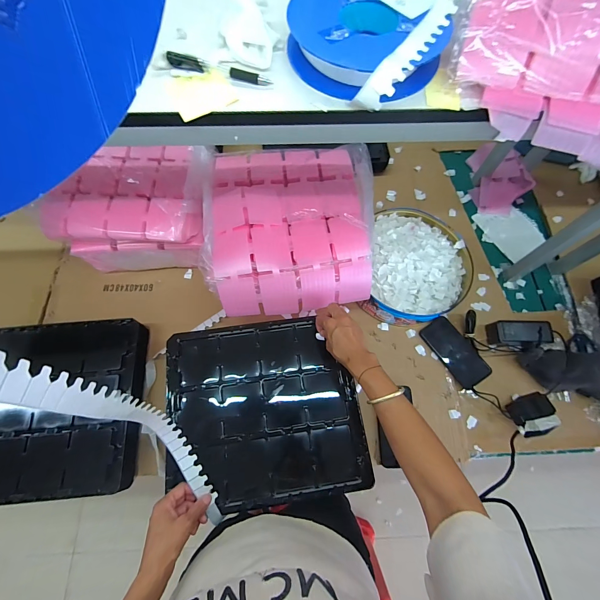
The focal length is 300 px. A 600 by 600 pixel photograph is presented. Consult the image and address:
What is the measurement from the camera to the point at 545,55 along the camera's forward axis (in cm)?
35.3

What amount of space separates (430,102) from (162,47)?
35.4 cm

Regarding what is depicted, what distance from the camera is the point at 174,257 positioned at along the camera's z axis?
0.727 meters

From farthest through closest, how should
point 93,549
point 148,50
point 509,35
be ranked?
point 93,549, point 509,35, point 148,50

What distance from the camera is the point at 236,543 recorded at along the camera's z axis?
0.426 metres

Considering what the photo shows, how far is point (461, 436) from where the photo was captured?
2.171ft

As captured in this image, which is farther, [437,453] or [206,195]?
[206,195]

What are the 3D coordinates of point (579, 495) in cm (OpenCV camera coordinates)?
(119.4, 83.6, 129.0)

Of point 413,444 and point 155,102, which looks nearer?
point 155,102

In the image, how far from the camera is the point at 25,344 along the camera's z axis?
2.184 feet

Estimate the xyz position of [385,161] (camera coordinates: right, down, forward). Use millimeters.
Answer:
(256, -414, 905)

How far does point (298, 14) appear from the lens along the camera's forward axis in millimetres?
380

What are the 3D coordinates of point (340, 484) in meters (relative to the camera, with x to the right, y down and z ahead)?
(0.074, 0.335, 0.549)

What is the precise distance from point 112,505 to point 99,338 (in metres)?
1.022

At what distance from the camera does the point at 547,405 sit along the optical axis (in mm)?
638

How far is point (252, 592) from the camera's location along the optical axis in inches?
10.56

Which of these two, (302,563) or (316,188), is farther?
(316,188)

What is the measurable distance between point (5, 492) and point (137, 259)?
1.654 feet

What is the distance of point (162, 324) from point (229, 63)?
0.580 meters

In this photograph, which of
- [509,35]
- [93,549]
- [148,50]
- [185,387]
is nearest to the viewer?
[148,50]

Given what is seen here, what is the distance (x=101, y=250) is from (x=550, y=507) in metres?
1.918

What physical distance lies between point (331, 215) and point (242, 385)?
0.399m

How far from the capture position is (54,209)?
0.645m
